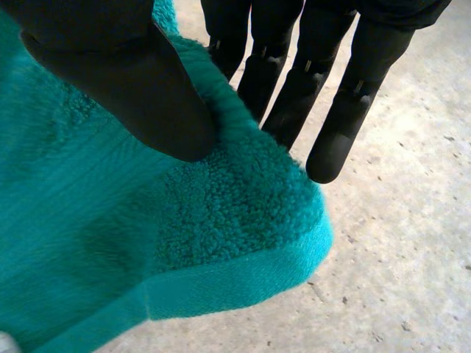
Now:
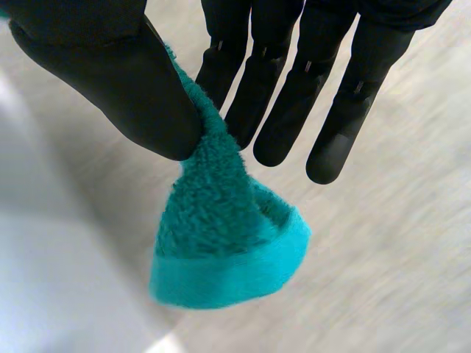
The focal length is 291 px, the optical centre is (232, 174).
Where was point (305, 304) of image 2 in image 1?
out of view
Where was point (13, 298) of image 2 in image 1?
out of view
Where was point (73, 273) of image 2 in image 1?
out of view
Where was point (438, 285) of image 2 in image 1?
out of view
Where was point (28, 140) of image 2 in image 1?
out of view
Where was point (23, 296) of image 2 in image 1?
out of view
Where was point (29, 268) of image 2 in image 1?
out of view
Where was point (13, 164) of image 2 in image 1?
out of view
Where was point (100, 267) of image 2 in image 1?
out of view
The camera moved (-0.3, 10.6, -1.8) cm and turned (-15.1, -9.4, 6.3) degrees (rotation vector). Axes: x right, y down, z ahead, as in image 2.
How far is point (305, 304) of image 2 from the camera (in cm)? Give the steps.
Match in image 1: out of view, so can't triangulate
Depth by eye ≈ 45.7 cm
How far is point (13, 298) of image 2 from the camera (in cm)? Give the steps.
Match in image 1: out of view, so can't triangulate
Depth by eye ≈ 36.2 cm
